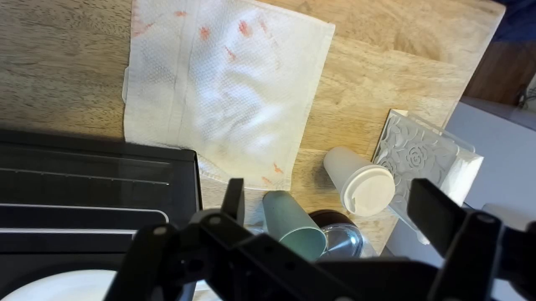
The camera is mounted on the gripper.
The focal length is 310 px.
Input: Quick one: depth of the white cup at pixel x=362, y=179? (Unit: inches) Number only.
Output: 18.1
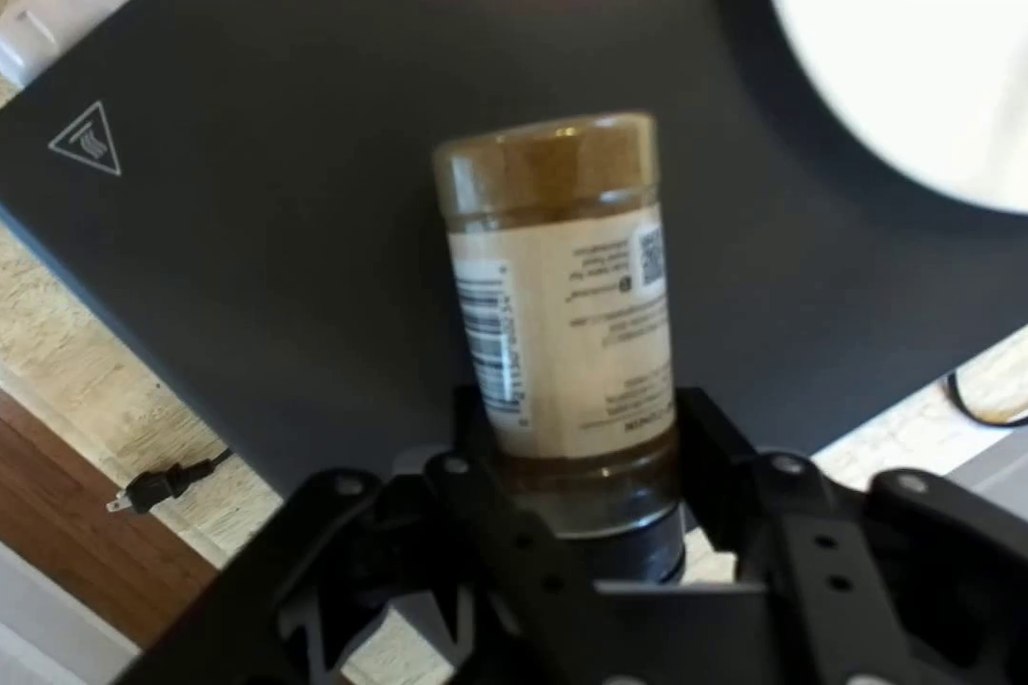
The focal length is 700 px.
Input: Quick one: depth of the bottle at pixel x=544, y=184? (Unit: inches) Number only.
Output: 4.9
